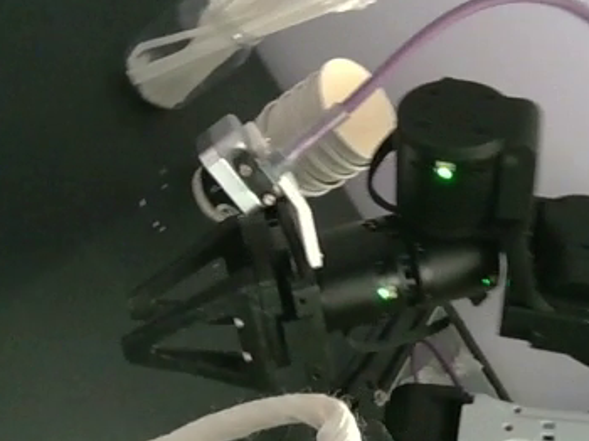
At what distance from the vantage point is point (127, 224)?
546 millimetres

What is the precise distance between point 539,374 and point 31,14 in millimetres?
727

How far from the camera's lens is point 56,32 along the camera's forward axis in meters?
0.56

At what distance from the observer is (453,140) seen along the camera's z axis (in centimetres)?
30.1

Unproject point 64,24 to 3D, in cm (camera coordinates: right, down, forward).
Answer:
(-19.4, -16.6, 57.0)

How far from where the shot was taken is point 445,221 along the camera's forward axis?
324 millimetres

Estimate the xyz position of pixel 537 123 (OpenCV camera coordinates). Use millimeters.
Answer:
(116, -46, 309)

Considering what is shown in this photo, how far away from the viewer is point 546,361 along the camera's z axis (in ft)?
2.77

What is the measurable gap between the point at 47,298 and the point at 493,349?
606mm

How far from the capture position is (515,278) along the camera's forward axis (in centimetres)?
33.0

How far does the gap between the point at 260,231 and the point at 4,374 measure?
0.709 ft

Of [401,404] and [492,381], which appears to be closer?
[401,404]

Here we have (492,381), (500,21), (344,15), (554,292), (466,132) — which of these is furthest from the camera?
(492,381)

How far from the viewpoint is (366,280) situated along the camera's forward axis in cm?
34.7

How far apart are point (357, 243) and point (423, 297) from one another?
0.05 metres

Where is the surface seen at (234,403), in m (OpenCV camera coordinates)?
(-0.050, 0.154, 0.562)

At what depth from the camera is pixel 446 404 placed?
523mm

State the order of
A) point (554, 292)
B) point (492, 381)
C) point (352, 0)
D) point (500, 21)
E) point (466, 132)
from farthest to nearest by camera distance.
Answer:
point (492, 381)
point (500, 21)
point (352, 0)
point (554, 292)
point (466, 132)

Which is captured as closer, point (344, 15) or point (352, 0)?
point (352, 0)

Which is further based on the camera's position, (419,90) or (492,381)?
(492,381)

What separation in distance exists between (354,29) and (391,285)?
1.553 feet

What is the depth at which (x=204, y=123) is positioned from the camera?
0.65 m

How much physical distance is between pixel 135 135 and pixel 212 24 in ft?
0.39
